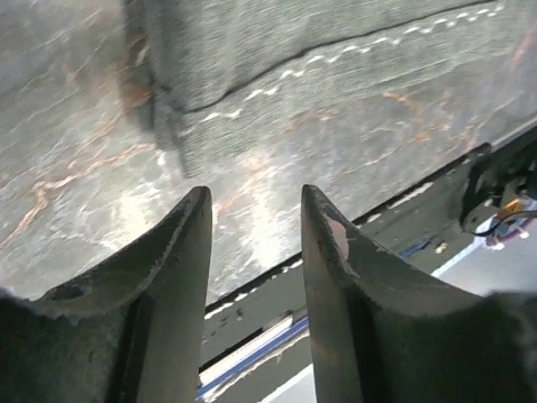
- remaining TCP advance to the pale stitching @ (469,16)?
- 14.8 cm.
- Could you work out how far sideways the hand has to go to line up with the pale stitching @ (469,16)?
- About 12.3 cm right, I think.
